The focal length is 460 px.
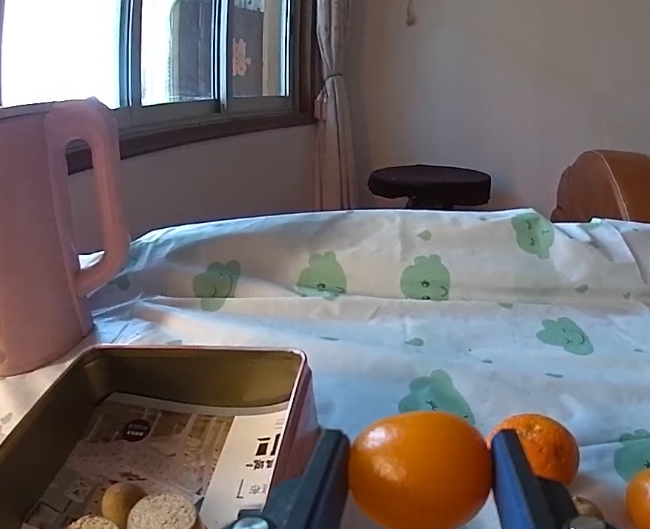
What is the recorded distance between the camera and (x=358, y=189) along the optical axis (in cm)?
254.2

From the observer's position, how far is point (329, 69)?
2.232 meters

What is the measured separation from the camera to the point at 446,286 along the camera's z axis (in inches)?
15.44

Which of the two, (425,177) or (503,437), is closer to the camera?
(503,437)

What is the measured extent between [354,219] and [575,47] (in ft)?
7.484

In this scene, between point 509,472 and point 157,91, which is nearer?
point 509,472

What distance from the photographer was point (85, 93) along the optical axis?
120.2 cm

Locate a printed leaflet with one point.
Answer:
(165,457)

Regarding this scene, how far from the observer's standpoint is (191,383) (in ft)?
0.852

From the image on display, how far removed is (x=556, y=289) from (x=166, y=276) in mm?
364

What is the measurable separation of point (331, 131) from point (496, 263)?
2049 mm

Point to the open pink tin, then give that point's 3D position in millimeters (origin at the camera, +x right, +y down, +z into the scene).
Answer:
(298, 406), at (-13, 64, 199)

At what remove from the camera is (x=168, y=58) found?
4.955 ft

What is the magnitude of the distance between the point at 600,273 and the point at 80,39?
1.463 meters

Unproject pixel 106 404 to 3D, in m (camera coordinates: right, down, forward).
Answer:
(-0.147, 0.084, 0.264)

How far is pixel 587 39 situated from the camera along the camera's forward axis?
1921 millimetres

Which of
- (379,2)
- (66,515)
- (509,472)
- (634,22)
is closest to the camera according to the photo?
(509,472)

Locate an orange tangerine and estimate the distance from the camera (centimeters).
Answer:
[419,472], 9.6 centimeters

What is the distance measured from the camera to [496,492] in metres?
0.093

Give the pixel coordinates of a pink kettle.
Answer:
(27, 243)

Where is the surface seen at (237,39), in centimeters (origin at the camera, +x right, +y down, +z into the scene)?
(-43.4, -100.9, 185.1)
